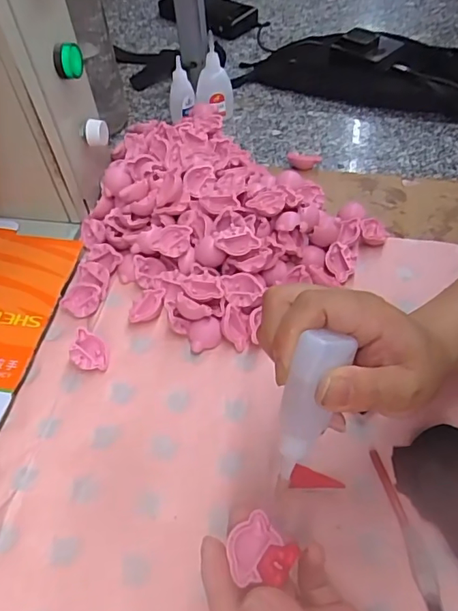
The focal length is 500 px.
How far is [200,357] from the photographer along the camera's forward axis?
40.9 centimetres

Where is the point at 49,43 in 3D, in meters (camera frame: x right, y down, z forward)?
(-0.146, -0.213, 0.411)

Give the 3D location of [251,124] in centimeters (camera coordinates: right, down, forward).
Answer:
(2.7, -22.1, 60.9)

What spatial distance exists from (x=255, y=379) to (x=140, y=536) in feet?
0.458

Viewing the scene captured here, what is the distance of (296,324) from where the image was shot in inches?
9.20

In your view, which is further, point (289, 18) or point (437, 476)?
point (289, 18)

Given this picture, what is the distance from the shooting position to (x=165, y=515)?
0.336 m

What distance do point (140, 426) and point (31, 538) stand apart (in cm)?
9.9

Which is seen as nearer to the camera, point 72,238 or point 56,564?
point 56,564

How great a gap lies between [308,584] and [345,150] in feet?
1.480

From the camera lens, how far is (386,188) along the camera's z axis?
1.710ft

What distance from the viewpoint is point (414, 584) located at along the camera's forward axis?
0.301 metres

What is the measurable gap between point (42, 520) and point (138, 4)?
2.607 ft

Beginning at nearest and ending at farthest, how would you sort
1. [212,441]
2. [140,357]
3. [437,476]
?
[437,476] → [212,441] → [140,357]

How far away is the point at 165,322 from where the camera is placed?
1.392 ft

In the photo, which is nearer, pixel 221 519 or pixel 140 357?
pixel 221 519

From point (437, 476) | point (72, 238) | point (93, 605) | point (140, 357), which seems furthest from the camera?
point (72, 238)

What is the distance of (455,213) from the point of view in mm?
496

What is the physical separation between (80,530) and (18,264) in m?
0.241

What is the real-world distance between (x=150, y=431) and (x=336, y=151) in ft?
1.235

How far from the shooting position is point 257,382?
39.8 cm

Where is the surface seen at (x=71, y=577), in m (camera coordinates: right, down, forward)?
(-0.096, 0.166, 0.312)

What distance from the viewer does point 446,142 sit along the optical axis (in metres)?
0.570
